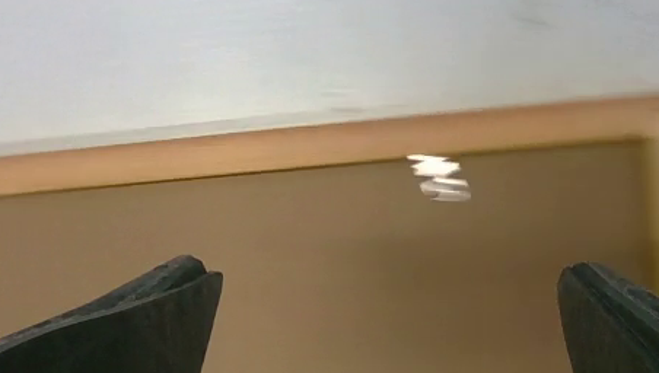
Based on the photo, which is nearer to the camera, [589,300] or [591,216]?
[589,300]

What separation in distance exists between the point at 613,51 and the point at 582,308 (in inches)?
5.78

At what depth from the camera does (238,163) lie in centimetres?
25.5

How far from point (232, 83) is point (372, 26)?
0.202 ft

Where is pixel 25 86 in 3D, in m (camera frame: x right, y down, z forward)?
(-0.128, -0.042, 0.282)

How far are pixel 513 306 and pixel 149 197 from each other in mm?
154

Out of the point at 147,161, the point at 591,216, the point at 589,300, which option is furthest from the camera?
the point at 147,161

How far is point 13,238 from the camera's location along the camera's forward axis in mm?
281

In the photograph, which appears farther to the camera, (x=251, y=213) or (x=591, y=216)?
(x=251, y=213)

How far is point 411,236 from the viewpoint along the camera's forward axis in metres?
0.250

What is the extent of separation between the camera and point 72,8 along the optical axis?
278mm

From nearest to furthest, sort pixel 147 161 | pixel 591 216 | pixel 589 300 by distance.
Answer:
1. pixel 589 300
2. pixel 591 216
3. pixel 147 161

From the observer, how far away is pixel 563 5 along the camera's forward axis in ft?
0.784

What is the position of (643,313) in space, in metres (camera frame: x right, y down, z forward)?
(0.051, 0.021, 0.097)

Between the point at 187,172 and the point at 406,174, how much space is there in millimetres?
87

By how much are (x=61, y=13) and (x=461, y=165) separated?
0.179 m

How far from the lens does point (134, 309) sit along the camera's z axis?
0.108m

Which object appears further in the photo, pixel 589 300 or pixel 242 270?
pixel 242 270

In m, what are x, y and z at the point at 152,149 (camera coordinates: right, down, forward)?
(-0.070, -0.015, 0.262)

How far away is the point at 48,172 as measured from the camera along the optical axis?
0.268 meters

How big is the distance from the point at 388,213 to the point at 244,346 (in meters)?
0.081

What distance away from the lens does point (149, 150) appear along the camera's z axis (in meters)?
0.262

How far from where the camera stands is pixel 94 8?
27.6cm
